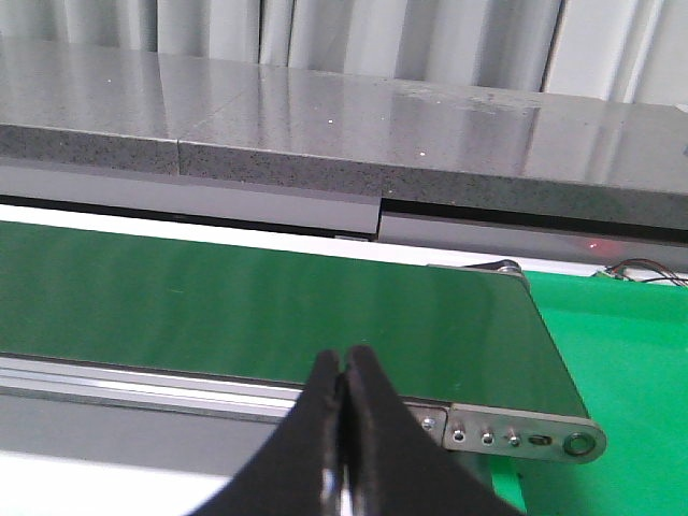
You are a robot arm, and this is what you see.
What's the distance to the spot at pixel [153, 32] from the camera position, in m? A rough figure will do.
About 1.13 m
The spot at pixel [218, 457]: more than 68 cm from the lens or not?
No
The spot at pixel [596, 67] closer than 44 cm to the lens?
No
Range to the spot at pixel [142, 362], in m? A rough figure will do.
About 0.29 m
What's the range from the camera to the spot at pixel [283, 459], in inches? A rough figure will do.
About 3 in
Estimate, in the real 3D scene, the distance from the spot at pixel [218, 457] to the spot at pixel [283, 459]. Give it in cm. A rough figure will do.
About 27 cm
